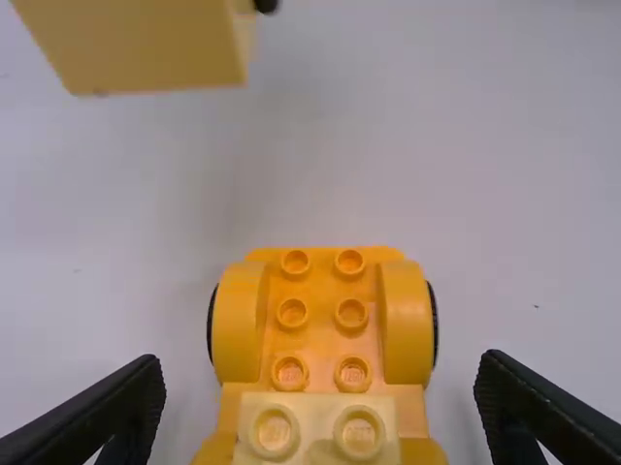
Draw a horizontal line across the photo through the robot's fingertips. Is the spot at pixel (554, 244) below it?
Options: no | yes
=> no
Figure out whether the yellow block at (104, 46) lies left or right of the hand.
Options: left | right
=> left
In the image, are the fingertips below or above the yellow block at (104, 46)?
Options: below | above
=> below
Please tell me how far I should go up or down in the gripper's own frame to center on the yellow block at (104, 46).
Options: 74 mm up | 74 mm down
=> 74 mm up
